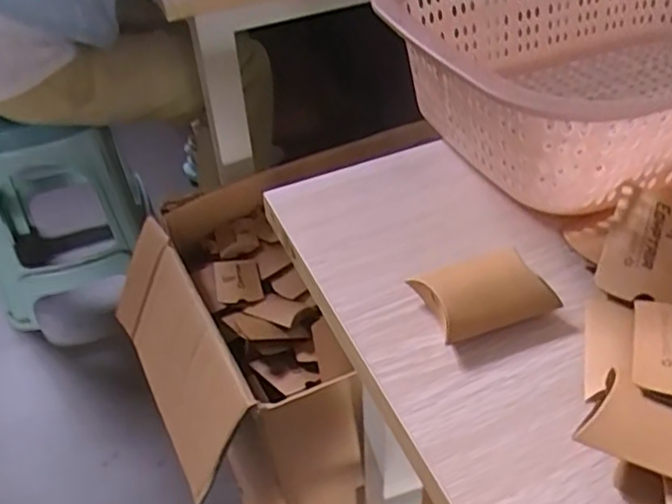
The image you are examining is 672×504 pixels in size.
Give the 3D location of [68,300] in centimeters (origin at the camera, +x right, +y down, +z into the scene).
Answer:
(-60.8, 10.9, 147.2)

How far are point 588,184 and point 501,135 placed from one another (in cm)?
6.3

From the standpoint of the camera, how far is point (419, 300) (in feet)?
1.322

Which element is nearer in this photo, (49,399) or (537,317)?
(537,317)

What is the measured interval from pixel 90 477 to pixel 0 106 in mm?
749

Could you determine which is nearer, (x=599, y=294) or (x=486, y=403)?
(x=486, y=403)

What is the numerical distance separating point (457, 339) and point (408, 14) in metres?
0.291

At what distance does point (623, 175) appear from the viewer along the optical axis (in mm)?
419

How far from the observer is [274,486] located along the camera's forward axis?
0.756 m

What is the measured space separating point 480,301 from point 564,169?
0.097m

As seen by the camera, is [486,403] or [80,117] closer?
[486,403]

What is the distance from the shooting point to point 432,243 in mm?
440

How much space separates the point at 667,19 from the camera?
0.631 m

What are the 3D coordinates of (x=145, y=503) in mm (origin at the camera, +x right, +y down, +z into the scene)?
(-348, 460, 1184)

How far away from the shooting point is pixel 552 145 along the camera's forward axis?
39.2 centimetres

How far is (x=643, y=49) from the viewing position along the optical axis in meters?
0.635

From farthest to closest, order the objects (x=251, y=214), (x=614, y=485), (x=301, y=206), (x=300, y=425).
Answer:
(x=251, y=214) > (x=300, y=425) > (x=301, y=206) > (x=614, y=485)

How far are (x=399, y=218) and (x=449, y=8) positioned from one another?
0.214 m

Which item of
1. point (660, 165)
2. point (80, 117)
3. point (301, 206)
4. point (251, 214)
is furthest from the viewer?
point (80, 117)

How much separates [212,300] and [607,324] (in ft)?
1.897

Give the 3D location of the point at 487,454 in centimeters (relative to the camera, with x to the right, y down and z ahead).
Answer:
(7.7, 10.2, 32.8)

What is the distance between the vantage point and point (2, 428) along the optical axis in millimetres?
1364

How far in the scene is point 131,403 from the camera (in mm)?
1253
